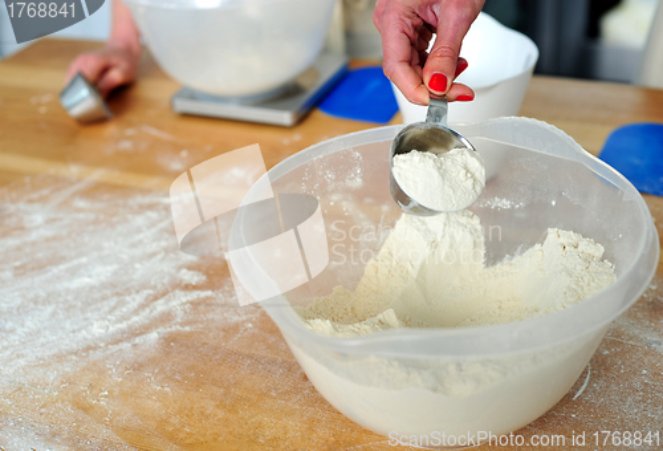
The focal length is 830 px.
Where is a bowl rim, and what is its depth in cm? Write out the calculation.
Pixel: (474, 336)
Edge pixels: (239, 276), (653, 276)
Apparent span = 653 - 239 = 414 px
Actual span ≈ 24.8 cm
Distance = focal length * actual span / apparent span = 830 * 24.8 / 414 = 49.7 cm
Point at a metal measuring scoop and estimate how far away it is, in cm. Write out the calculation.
Pixel: (424, 142)
Edge pixels: (401, 207), (444, 98)
Apparent span = sqrt((444 - 401)^2 + (207 - 98)^2) = 117 px
Actual span ≈ 9.3 cm
Distance = focal length * actual span / apparent span = 830 * 9.3 / 117 = 66.0 cm
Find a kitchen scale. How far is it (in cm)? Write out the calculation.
Pixel: (271, 101)
Edge pixels: (175, 110), (346, 70)
Apparent span = sqrt((346 - 175)^2 + (110 - 70)^2) = 176 px
Actual span ≈ 20.3 cm
Distance = focal length * actual span / apparent span = 830 * 20.3 / 176 = 95.7 cm
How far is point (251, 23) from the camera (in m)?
0.836
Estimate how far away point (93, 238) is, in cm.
79.1
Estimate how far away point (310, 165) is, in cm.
65.7
